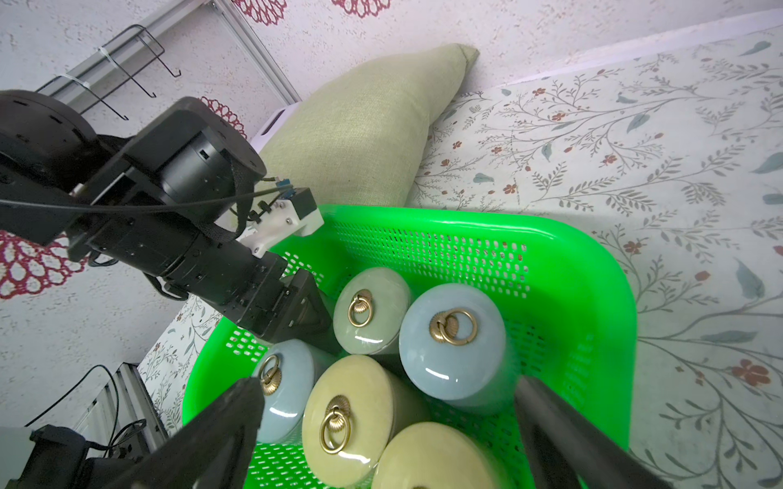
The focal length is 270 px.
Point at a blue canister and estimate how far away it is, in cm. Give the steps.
Pixel: (461, 364)
Opposite edges: (405, 372), (506, 335)
Size in the image = √((506 - 405)² + (372 - 335)²) = 108 px
True size ≈ 7.5 cm
Depth = focal length · true size / size in the image = 270 · 7.5 / 108 = 18.8 cm
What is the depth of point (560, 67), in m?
0.450
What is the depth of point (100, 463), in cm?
34.9
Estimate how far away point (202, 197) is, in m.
0.194
